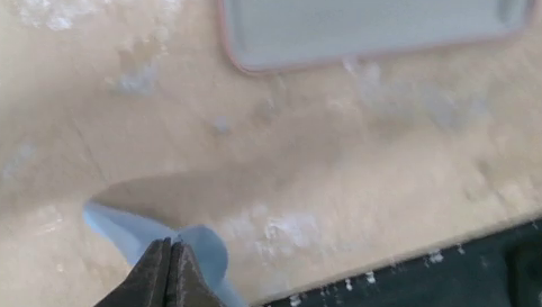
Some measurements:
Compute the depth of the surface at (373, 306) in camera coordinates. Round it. About 30 centimeters.
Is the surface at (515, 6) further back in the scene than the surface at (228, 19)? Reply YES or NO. YES.
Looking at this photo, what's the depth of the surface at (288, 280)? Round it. About 28 centimeters.
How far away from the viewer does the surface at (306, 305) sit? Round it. About 28 centimeters.
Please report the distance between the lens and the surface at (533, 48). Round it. About 29 centimeters.
